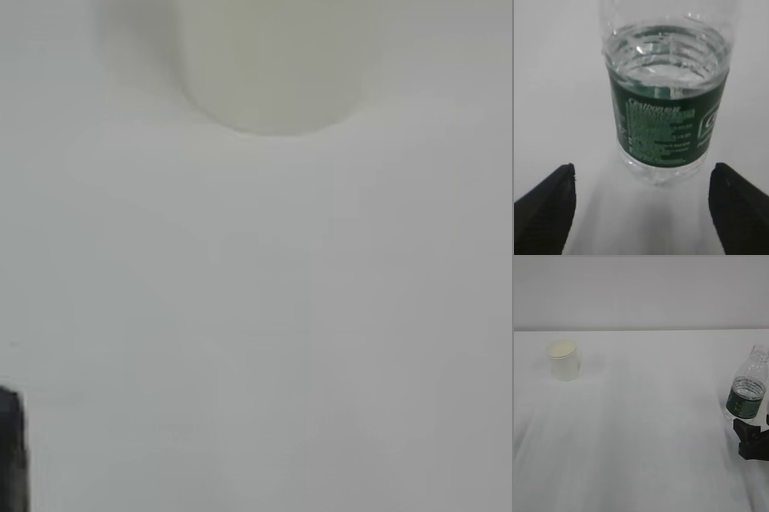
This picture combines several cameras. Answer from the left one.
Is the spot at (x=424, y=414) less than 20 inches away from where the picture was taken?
Yes

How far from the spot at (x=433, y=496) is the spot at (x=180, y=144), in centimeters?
The segment joining the spot at (x=180, y=144) and the spot at (x=433, y=496) has a length of 12.1 centimeters.

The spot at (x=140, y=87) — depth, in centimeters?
Seen from the camera, the spot at (x=140, y=87) lies at a depth of 33.4 centimeters.

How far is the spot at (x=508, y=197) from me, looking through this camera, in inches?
The camera is separated from the spot at (x=508, y=197) by 12.2 inches.

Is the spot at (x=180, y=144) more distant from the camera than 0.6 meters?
No

